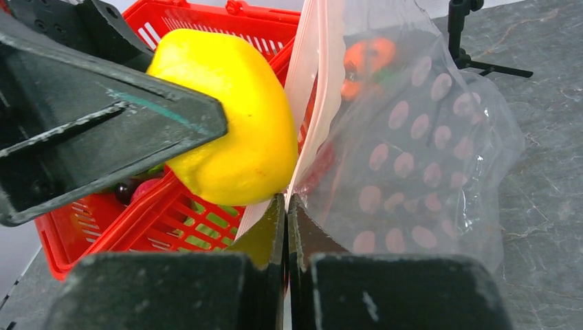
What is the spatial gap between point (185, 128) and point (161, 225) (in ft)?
0.600

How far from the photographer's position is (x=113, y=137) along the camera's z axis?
0.106m

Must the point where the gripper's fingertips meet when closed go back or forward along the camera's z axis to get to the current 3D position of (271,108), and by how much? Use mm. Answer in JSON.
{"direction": "back", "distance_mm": 36}

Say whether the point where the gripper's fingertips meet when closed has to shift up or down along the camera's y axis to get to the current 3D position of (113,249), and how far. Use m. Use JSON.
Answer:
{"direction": "down", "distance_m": 0.046}

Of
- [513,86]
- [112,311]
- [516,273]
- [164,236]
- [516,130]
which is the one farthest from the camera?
[513,86]

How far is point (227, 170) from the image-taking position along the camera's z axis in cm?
11.6

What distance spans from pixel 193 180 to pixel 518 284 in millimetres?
360

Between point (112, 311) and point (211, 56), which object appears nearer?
point (112, 311)

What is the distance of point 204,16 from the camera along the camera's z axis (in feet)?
1.410

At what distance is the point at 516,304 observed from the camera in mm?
302

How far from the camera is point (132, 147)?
0.107 meters

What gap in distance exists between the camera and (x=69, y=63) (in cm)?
9.9

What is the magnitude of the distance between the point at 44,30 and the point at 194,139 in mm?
108

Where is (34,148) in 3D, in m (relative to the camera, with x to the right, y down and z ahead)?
(-0.091, -0.006, 0.105)

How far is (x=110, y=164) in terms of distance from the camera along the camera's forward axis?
10.9 centimetres

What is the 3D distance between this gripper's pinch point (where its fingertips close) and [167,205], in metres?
0.140

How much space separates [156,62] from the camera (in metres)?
0.109

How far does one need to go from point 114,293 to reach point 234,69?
0.091 m

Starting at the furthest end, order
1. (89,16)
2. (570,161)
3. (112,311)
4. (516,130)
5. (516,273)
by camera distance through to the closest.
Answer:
(516,130) > (570,161) > (516,273) > (89,16) > (112,311)

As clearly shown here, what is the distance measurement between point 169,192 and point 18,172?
137 millimetres

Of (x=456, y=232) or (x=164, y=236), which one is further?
(x=456, y=232)

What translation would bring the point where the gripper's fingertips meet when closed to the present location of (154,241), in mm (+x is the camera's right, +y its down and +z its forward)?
(-119, 50, 113)

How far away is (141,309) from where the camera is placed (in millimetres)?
30

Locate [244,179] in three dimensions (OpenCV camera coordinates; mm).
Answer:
(-18, 5, 120)

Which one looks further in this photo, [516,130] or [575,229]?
[516,130]

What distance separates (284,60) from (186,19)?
301mm

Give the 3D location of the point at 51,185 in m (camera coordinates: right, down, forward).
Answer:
(-0.091, 0.008, 0.113)
